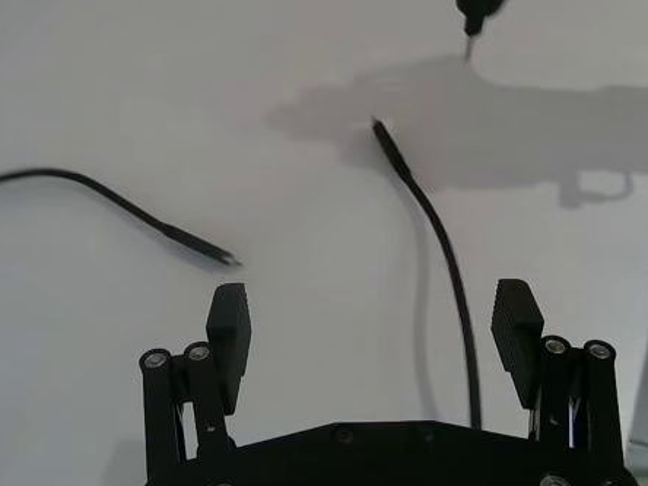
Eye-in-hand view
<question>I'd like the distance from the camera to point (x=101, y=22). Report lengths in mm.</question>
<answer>Around 368 mm.</answer>
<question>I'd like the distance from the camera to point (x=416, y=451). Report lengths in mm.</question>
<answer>Around 110 mm.</answer>
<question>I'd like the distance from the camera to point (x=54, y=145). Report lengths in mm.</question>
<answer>Around 308 mm.</answer>
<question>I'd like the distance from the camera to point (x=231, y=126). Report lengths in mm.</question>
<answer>Around 318 mm.</answer>
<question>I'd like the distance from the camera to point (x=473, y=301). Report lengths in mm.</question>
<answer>Around 262 mm.</answer>
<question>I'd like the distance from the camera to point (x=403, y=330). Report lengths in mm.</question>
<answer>Around 254 mm.</answer>
